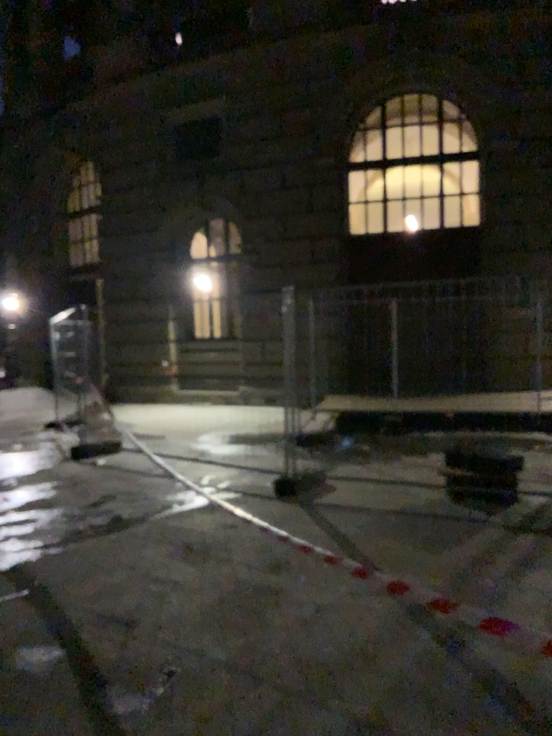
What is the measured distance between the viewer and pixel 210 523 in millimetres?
4906

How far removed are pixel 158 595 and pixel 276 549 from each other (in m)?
1.02

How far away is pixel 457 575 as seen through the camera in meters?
3.83

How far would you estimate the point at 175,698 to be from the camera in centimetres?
248

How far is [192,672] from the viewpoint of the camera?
267 cm

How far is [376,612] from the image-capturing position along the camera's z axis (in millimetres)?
3262

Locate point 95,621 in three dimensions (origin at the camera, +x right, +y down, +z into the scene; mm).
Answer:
(-924, 1341, 3180)

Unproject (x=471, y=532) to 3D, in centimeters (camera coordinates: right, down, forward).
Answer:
(144, 125, 452)

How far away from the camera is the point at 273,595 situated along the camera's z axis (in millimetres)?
3480

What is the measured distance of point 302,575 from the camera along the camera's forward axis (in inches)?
149

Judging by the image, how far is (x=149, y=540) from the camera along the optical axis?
175 inches

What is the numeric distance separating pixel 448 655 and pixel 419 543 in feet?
5.07

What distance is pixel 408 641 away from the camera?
2943 millimetres

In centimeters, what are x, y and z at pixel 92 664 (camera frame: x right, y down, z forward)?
(-81, 135, 275)
